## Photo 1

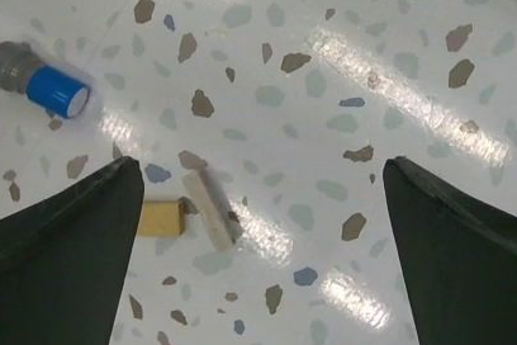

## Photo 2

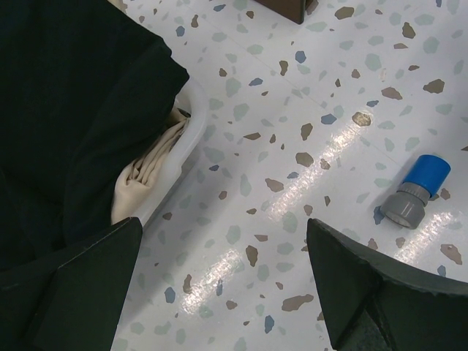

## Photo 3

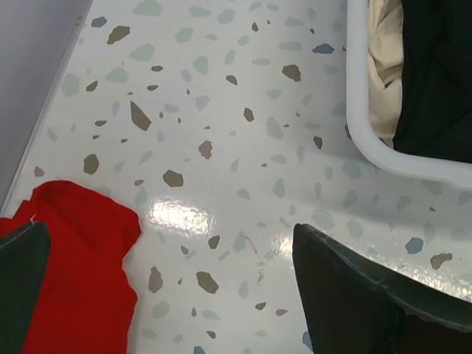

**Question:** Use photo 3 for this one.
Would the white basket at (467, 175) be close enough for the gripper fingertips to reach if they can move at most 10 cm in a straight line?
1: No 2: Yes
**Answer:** 1

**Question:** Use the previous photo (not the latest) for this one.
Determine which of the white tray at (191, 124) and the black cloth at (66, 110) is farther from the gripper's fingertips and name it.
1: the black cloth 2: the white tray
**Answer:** 1

